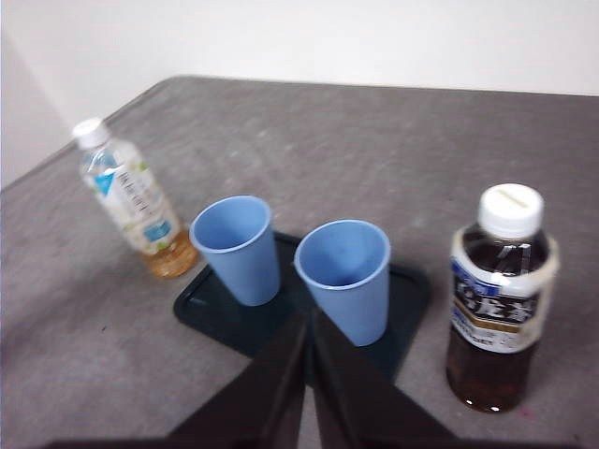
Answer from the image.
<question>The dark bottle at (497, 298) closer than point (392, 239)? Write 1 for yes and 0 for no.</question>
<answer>1</answer>
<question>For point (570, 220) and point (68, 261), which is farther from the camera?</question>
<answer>Point (68, 261)</answer>
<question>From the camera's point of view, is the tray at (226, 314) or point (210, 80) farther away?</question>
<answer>Point (210, 80)</answer>
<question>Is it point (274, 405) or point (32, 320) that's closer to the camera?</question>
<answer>Point (274, 405)</answer>
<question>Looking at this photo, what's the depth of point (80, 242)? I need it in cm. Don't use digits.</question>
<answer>Sixty-three centimetres</answer>
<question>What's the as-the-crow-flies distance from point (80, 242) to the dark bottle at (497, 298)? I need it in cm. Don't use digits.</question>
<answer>Fifty-nine centimetres</answer>
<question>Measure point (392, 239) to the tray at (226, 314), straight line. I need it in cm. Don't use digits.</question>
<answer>Twenty-one centimetres</answer>
